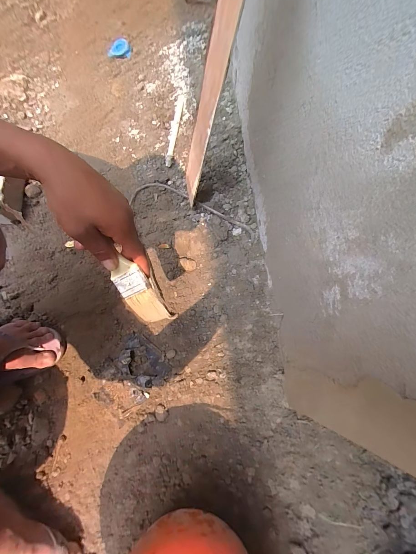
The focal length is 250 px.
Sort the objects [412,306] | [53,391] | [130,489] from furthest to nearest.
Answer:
[53,391]
[130,489]
[412,306]

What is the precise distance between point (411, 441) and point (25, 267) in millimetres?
737

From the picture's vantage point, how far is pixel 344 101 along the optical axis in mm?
245

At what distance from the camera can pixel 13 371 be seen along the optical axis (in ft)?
1.65

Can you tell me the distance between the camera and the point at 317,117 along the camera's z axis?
0.29 metres

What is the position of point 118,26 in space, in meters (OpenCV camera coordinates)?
(-0.281, -0.784, 0.814)

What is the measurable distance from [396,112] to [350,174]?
0.191 feet

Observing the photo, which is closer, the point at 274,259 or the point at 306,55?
the point at 306,55

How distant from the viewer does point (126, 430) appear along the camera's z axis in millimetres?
495

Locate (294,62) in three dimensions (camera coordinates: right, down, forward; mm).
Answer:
(111, -279, 344)

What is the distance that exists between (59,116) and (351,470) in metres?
1.09

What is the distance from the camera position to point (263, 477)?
17.54 inches

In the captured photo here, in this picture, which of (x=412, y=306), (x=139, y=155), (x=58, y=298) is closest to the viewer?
(x=412, y=306)

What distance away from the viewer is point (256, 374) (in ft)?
1.57

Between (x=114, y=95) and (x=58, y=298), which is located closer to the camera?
(x=58, y=298)

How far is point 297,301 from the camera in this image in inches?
15.65

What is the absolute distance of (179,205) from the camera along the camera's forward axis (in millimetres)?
620

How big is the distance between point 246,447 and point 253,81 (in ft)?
2.31

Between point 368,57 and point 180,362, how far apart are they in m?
0.50

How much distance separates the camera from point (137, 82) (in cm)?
72.0

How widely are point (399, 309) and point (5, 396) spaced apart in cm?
67.6

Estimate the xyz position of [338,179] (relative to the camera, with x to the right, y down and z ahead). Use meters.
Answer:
(0.131, -0.098, 0.264)

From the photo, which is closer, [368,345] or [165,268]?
[368,345]
